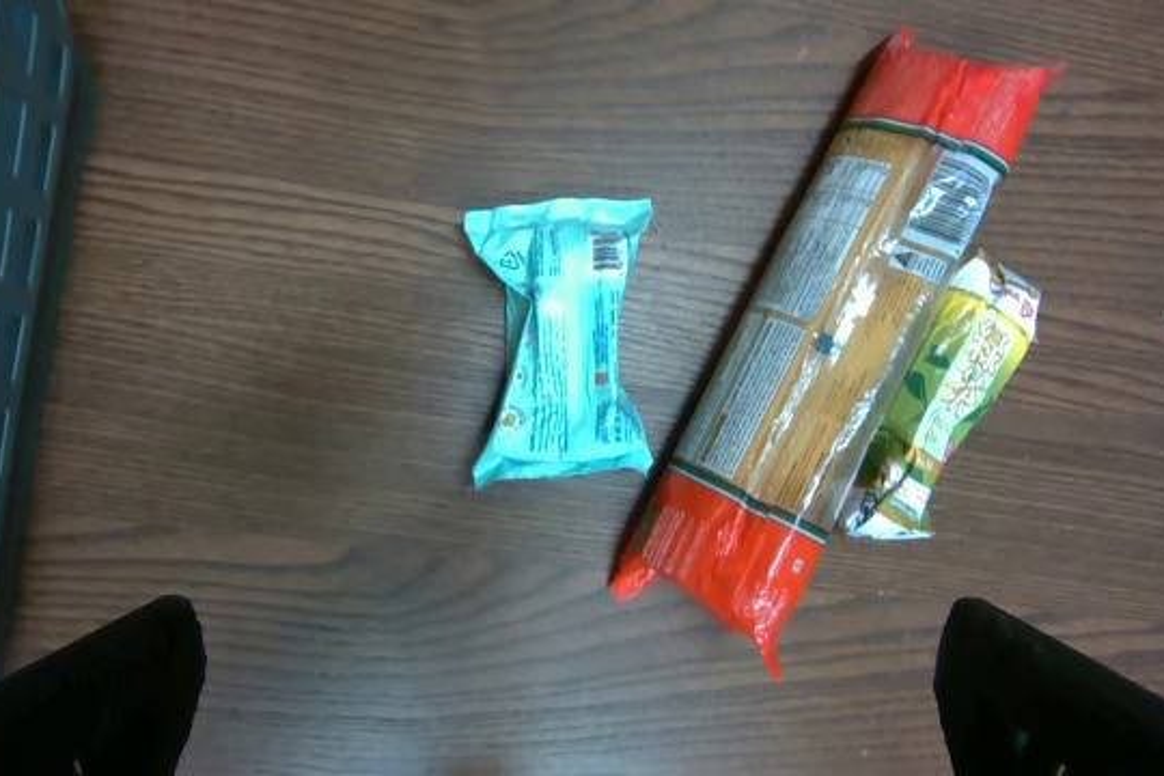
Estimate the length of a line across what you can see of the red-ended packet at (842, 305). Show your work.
Real size ≈ 26.5 cm
Opposite edges: (706, 605), (956, 58)
Apparent size = √((956 − 706)² + (605 − 58)²) = 601 px
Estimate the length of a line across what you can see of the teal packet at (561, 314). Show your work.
Real size ≈ 12.4 cm
Opposite edges: (557, 199), (567, 475)
Apparent size = √((567 − 557)² + (475 − 199)²) = 276 px
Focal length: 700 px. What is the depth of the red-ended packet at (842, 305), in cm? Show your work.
Distance from the camera = focal length × real size / apparent size = 700 × 26.5 / 601 = 30.9 cm
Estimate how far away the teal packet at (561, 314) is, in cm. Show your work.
Distance from the camera = focal length × real size / apparent size = 700 × 12.4 / 276 = 31.4 cm
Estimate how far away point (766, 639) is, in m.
0.293
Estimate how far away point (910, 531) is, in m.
0.319
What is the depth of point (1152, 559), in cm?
37.6
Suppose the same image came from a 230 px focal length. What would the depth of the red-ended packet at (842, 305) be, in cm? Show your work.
Distance from the camera = focal length × real size / apparent size = 230 × 26.5 / 601 = 10.1 cm
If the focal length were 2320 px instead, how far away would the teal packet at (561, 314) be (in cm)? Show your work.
Distance from the camera = focal length × real size / apparent size = 2320 × 12.4 / 276 = 104.2 cm
